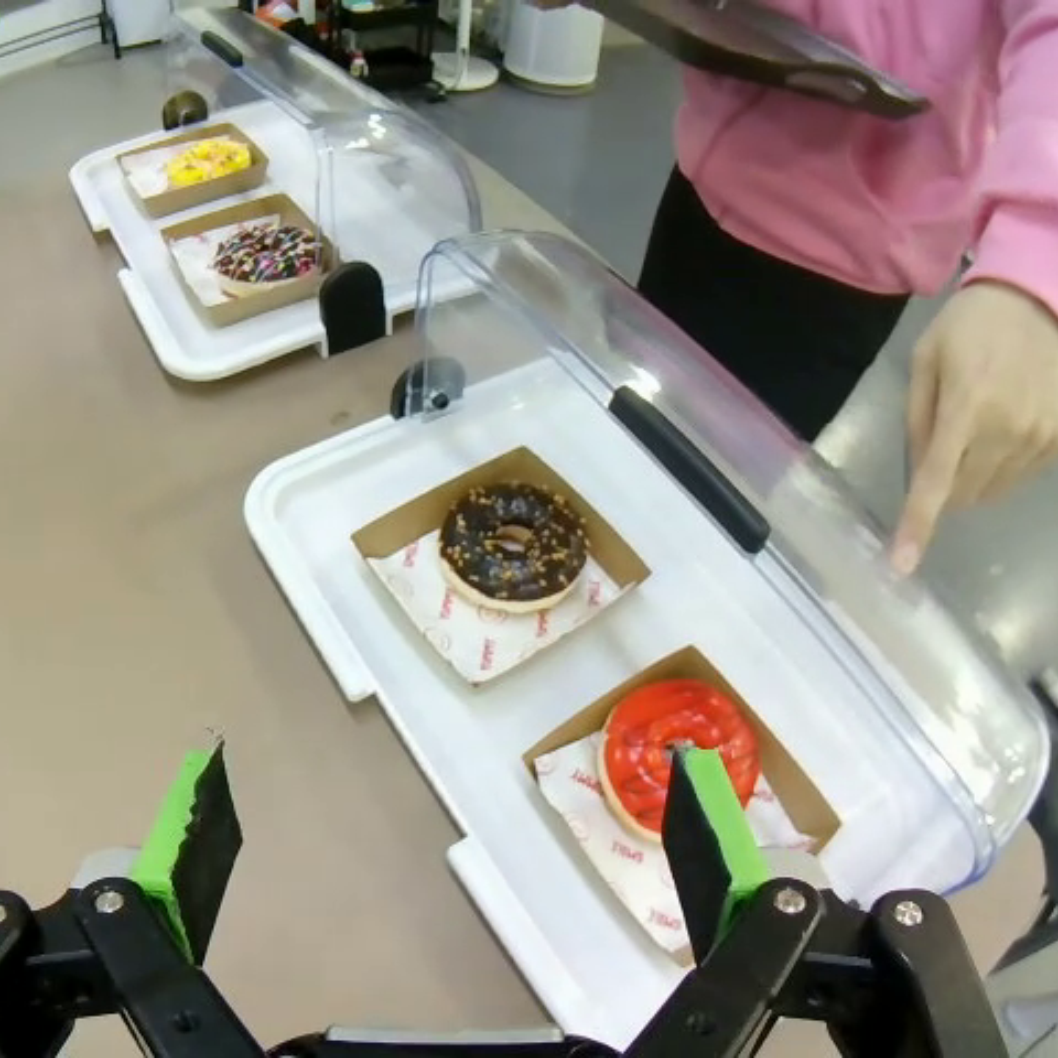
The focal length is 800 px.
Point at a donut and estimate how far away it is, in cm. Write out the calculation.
Pixel: (512, 545)
Opposite edges: (439, 547), (587, 547)
Apparent size = 587 - 439 = 148 px
Physical size: about 9.2 cm
Depth = focal length * physical size / apparent size = 800 * 9.2 / 148 = 49.7 cm
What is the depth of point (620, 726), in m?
0.42
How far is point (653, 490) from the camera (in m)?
0.56
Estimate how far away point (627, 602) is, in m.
0.50
